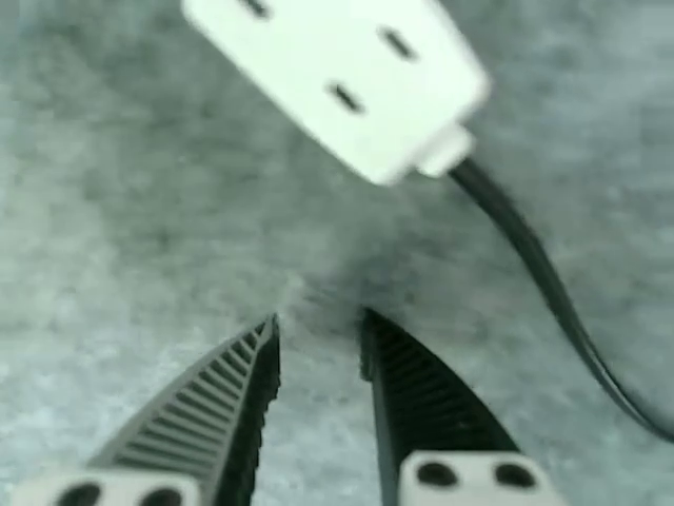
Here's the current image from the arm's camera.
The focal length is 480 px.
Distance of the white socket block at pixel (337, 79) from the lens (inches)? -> about 3.0 in
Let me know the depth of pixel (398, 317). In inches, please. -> about 4.2 in
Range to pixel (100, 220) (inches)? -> about 3.8 in
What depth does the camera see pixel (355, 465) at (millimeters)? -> about 126 mm
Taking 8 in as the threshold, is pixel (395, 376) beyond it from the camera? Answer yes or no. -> no
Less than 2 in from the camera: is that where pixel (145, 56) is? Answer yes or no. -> no
